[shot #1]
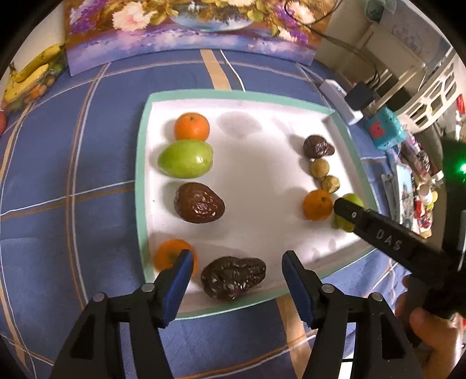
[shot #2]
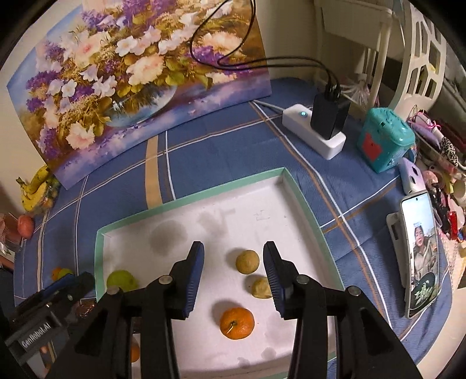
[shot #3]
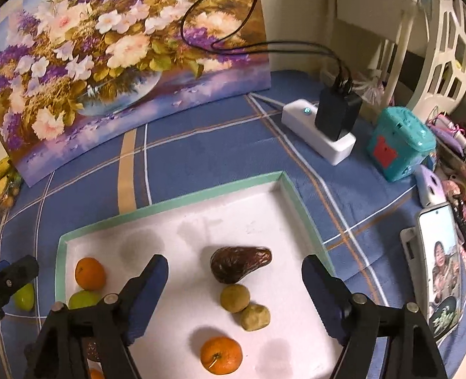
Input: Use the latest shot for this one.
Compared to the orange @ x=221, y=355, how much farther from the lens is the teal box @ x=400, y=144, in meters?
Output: The gap is 0.069 metres.
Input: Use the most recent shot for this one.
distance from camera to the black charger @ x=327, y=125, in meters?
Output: Close to 0.227 metres.
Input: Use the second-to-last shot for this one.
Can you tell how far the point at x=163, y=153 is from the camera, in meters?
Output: About 0.301 metres from the camera.
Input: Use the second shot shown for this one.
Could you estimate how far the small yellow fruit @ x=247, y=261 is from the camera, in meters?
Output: It's roughly 0.173 metres from the lens.
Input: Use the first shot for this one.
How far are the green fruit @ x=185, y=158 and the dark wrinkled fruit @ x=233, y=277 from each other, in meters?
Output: roughly 0.105 metres
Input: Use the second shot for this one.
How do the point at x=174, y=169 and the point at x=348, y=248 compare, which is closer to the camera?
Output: The closer one is the point at x=348, y=248.
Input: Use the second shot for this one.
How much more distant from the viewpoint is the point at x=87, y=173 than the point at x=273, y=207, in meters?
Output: The point at x=87, y=173 is farther by 0.111 metres.
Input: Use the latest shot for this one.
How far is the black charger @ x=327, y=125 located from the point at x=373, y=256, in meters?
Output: 0.164 metres
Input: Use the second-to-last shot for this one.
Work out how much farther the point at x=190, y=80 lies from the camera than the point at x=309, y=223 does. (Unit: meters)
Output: 0.095 metres farther.
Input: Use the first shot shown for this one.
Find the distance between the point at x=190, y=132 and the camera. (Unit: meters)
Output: The depth is 0.159 metres.
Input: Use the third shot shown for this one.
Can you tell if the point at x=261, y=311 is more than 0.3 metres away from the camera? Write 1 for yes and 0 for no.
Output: 0
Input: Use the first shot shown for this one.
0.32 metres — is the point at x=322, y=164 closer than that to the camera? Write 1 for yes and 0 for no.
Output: 1
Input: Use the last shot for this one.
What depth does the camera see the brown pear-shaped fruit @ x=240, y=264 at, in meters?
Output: Maybe 0.160 metres.
